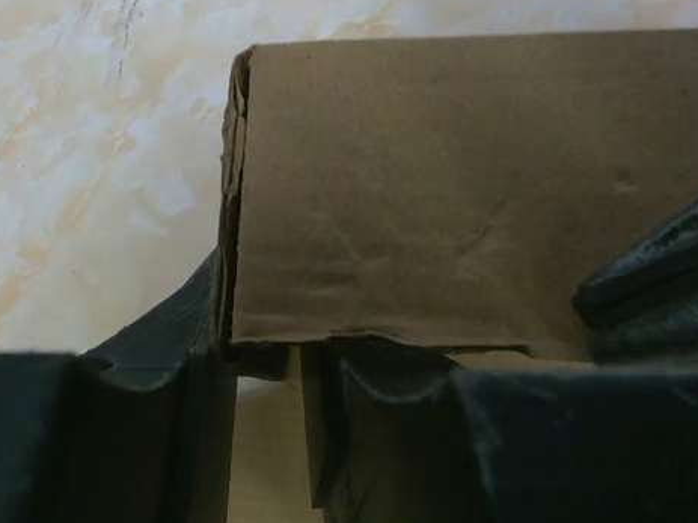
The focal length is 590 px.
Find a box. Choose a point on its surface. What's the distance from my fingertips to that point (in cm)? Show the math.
Where the fingertips would meet: at (267, 256), depth ≈ 14.9 cm
Box: at (425, 190), depth ≈ 8.7 cm
Ahead = object depth − fingertip depth = 8.7 − 14.9 = -6.2 cm
Right of the fingertips ≈ 2.3 cm
Down from the fingertips ≈ -1.8 cm
Total distance = √(ahead² + right² + down²) = √((-6.2)² + 2.3² + (-1.8)²) = 6.9 cm
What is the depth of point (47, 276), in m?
0.189
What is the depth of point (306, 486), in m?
0.157
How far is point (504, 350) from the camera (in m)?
0.079
